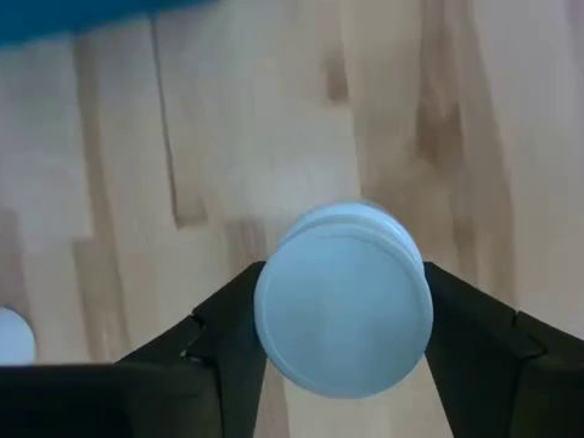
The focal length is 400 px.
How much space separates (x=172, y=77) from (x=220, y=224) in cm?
7.3

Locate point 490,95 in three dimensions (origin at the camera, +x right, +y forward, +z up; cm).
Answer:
(8.1, 15.5, 5.0)

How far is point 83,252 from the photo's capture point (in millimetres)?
201

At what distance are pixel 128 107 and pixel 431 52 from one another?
141 mm

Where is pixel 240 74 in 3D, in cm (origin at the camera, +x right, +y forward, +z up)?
(-2.3, 18.0, 6.5)

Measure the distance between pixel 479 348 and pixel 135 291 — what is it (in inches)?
6.53

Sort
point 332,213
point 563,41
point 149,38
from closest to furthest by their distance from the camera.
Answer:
point 332,213 → point 563,41 → point 149,38

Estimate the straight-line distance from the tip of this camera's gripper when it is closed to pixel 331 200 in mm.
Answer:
68

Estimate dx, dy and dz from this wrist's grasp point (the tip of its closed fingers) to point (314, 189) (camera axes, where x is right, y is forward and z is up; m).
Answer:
(-0.007, 0.064, 0.031)

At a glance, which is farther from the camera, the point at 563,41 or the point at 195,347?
the point at 563,41

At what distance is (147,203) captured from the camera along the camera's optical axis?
192 millimetres

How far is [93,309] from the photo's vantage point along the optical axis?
0.201 m

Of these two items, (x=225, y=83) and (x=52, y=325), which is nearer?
(x=225, y=83)

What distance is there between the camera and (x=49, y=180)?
205 millimetres

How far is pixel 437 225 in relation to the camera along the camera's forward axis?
6.35 inches

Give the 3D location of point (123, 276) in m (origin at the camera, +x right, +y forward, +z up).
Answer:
(-0.081, 0.196, -0.028)

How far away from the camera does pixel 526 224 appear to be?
0.502 feet

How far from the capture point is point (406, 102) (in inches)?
6.41

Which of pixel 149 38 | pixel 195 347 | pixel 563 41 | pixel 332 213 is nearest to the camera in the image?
pixel 195 347

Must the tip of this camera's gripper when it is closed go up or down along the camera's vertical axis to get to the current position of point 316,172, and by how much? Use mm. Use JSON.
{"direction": "up", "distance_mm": 38}

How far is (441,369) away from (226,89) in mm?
146

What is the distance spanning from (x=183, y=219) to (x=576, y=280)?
169mm

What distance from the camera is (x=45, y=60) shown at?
0.669ft

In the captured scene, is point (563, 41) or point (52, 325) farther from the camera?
point (52, 325)

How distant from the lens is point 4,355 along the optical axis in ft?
0.636

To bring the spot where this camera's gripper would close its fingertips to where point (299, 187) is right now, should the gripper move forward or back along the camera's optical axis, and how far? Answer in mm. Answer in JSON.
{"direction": "forward", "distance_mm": 66}

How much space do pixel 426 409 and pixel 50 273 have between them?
0.191 meters
